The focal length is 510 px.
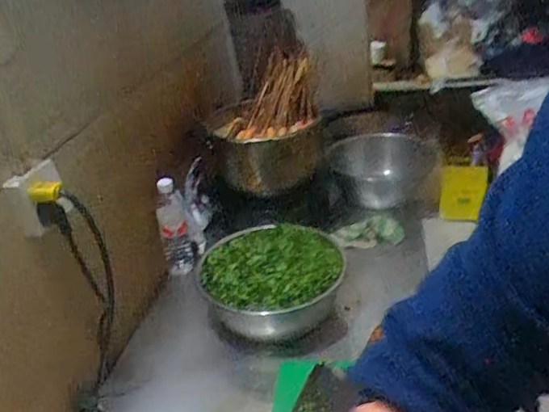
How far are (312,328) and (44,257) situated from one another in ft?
1.66

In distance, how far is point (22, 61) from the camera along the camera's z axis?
528 millimetres

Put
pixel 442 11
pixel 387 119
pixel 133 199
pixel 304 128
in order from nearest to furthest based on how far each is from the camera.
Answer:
pixel 133 199
pixel 304 128
pixel 387 119
pixel 442 11

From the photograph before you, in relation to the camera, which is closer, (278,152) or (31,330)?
(31,330)

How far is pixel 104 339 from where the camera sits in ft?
3.19

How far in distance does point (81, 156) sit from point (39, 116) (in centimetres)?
17.7

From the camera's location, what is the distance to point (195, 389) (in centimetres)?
89.7

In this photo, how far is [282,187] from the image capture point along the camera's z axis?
4.461 ft

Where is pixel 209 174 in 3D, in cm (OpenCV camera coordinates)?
(-16.0, -7.9, 125.8)

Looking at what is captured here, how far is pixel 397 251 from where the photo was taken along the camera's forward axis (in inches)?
50.18

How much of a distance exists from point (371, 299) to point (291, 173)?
0.38 meters

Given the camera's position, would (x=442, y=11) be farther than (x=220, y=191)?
Yes

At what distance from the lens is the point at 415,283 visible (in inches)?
51.54

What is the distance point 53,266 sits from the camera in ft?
2.78

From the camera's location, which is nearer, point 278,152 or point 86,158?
point 86,158

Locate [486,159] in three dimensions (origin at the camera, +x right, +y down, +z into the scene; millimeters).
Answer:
(1043, -229, 2513)

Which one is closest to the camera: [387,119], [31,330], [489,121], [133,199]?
[31,330]

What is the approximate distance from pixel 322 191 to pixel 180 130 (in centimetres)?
41.5

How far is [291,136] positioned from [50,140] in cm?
59.9

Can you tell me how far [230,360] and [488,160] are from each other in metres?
2.01

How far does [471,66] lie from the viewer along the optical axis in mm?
2293

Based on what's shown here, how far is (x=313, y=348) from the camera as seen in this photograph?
985 millimetres

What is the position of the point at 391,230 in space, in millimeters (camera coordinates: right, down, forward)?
(290, 61, 1262)
